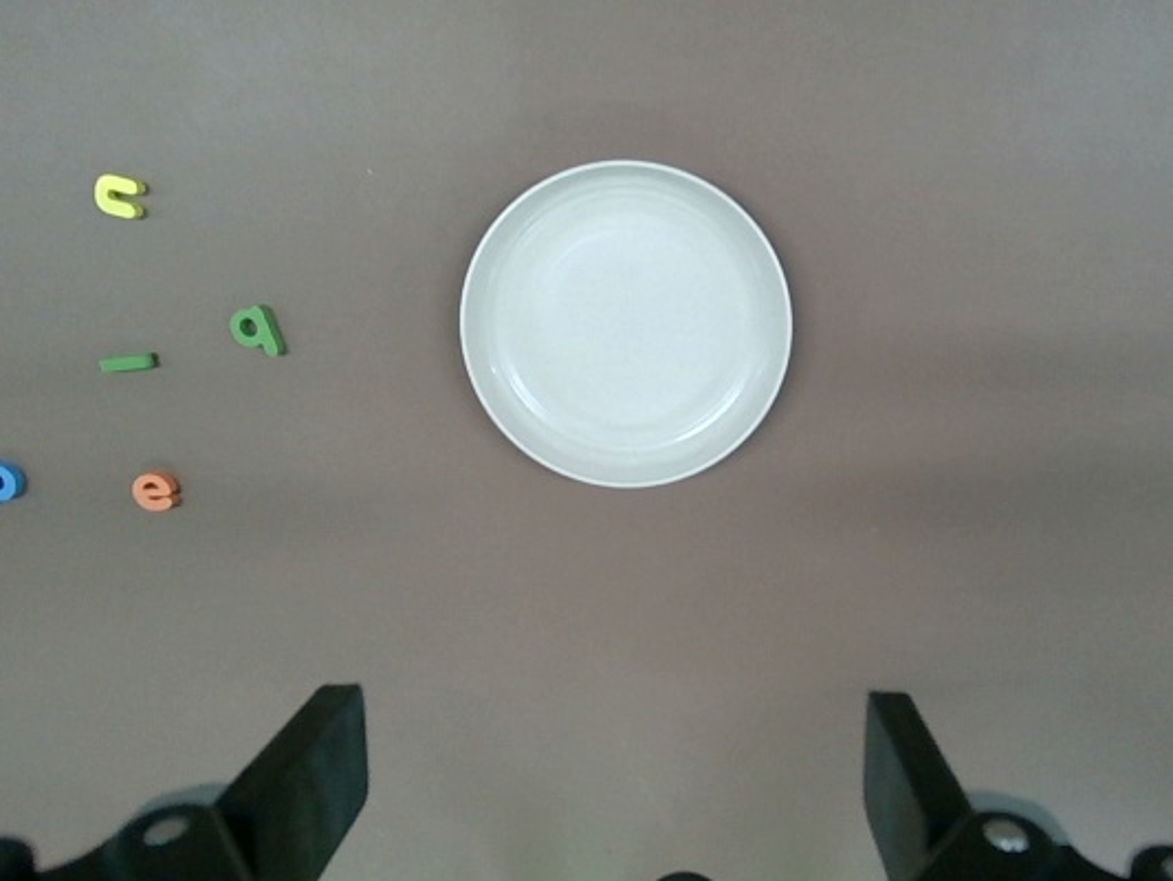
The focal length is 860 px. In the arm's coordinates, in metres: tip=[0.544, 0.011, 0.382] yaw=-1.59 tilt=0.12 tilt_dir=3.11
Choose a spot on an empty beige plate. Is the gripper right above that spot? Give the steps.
Empty beige plate: at (626, 324)
Where the gripper would land: (656, 353)
Error right in the picture: about -0.018 m
Error up in the picture: about 0.018 m
Picture right, in the arm's axes = (cos(yaw), sin(yaw)) = (cos(-1.59), sin(-1.59)) = (-0.019, -1.000)
Picture up, in the arm's axes = (-sin(yaw), cos(yaw)) = (1.000, -0.019)
Move = error right * picture right + error up * picture up = -0.018 * (-0.019, -1.000) + 0.018 * (1.000, -0.019) = (0.018, 0.018) m
Target = tip + move = (0.544, 0.011) + (0.018, 0.018) = (0.562, 0.029) m
Distance to move = sqrt(0.018^2 + 0.018^2) = 0.025 m
Lined up (within 0.02 m)? 0.025 >= 0.02, so no
